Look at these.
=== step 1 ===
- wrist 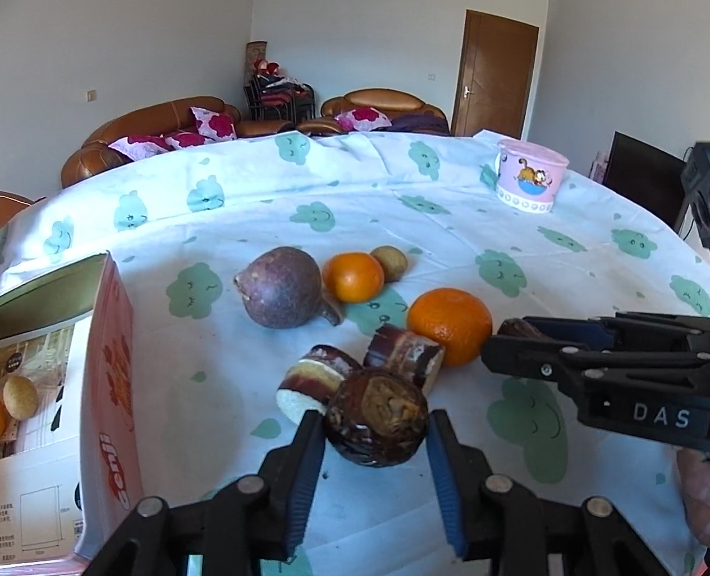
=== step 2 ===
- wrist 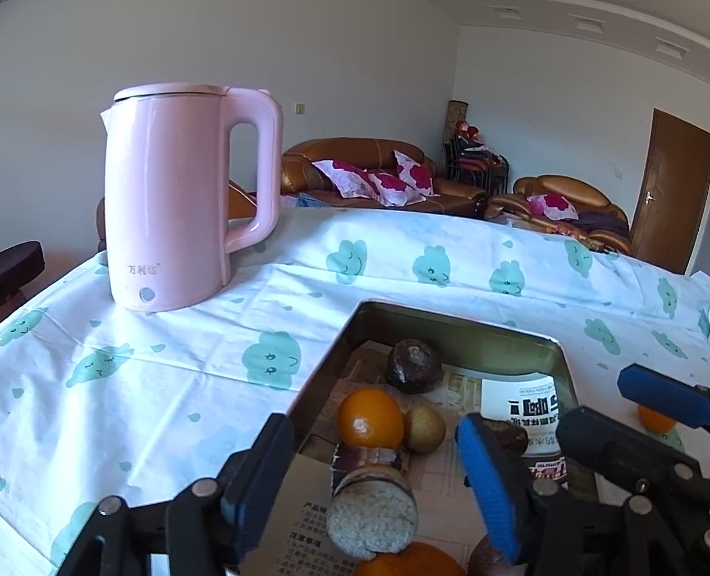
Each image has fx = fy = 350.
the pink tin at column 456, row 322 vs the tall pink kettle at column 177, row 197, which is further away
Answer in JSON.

{"value": "tall pink kettle"}

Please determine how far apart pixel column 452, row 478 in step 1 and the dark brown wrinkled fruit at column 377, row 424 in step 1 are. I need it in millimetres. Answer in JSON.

{"value_mm": 34}

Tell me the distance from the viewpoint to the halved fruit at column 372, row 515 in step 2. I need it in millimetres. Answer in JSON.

{"value_mm": 97}

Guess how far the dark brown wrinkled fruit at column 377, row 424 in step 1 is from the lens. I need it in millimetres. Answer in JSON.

{"value_mm": 104}

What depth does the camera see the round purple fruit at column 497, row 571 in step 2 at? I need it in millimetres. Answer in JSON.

{"value_mm": 82}

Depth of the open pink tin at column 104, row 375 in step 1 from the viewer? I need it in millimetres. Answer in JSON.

{"value_mm": 122}

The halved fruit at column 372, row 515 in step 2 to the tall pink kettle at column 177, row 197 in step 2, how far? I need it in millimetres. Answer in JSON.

{"value_mm": 296}

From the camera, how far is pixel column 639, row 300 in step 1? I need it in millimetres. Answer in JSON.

{"value_mm": 257}

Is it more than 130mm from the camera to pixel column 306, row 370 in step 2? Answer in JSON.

{"value": true}

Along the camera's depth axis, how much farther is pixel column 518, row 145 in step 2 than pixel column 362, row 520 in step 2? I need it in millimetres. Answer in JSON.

{"value_mm": 3570}

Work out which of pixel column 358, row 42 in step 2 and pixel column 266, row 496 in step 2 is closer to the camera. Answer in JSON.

{"value": "pixel column 266, row 496 in step 2"}

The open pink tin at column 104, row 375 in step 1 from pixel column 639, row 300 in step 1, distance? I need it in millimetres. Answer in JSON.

{"value_mm": 422}

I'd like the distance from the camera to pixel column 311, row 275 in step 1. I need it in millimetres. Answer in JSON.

{"value_mm": 185}

